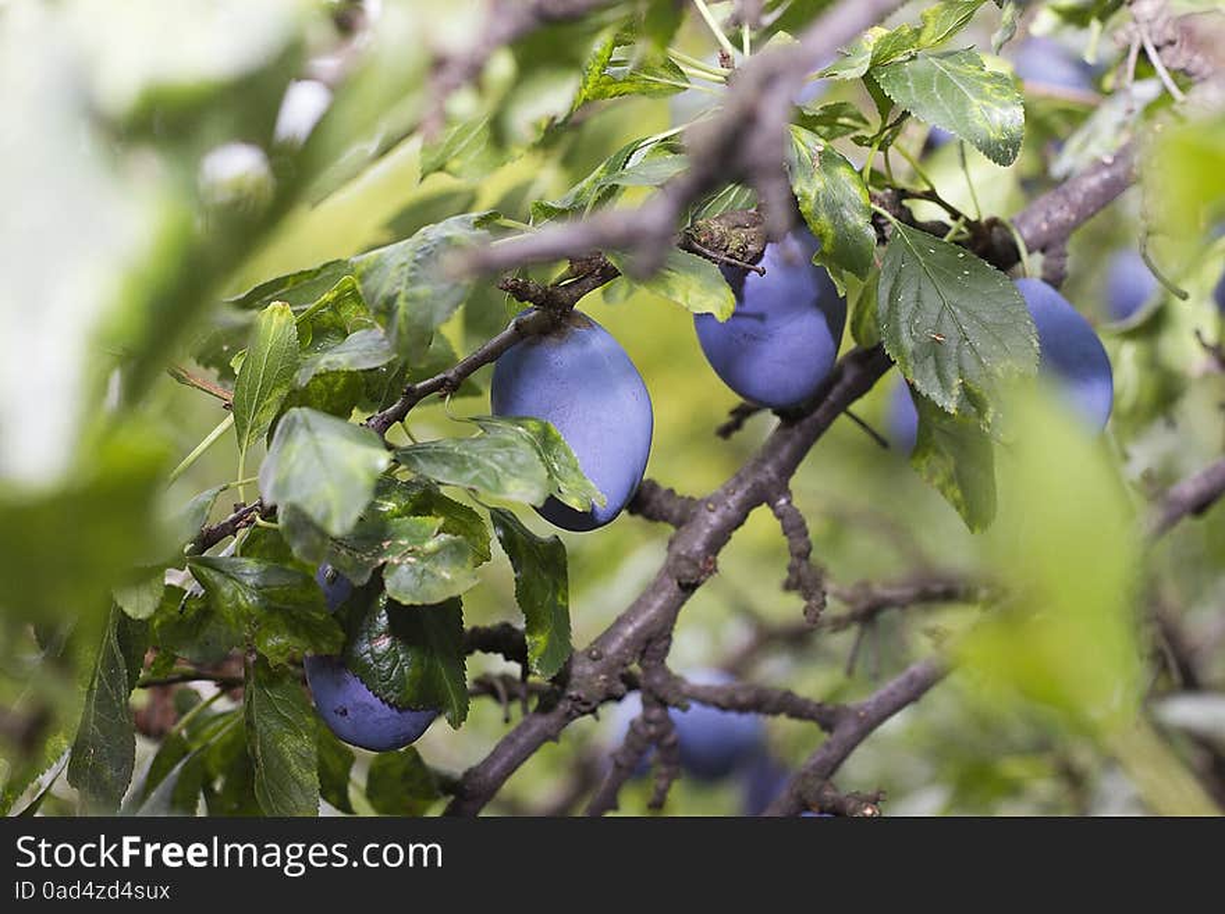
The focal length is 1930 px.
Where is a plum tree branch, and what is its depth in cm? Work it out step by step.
Pixel: (731, 516)
Endpoints: (475, 811), (1115, 155)
Size in the image = √((1115 − 475)² + (811 − 155)²) = 916 px
True size ≈ 23.1 cm
Distance from the camera = focal length × true size / size in the image = 1930 × 23.1 / 916 = 48.7 cm
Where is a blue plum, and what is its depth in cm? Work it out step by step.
Pixel: (582, 409)
Endpoints: (549, 334), (624, 507)
Size in the image = √((624 − 549)² + (507 − 334)²) = 189 px
True size ≈ 4.1 cm
Distance from the camera = focal length × true size / size in the image = 1930 × 4.1 / 189 = 41.9 cm
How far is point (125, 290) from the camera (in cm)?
23.1
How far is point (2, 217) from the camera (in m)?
0.23
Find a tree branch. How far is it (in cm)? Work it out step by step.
Pixel: (855, 735)
Endpoints: (766, 814), (933, 660)
Size in the image = √((933 − 766)² + (814 − 660)²) = 227 px
True size ≈ 6.0 cm
Distance from the camera = focal length × true size / size in the image = 1930 × 6.0 / 227 = 51.0 cm
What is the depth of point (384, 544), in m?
0.37
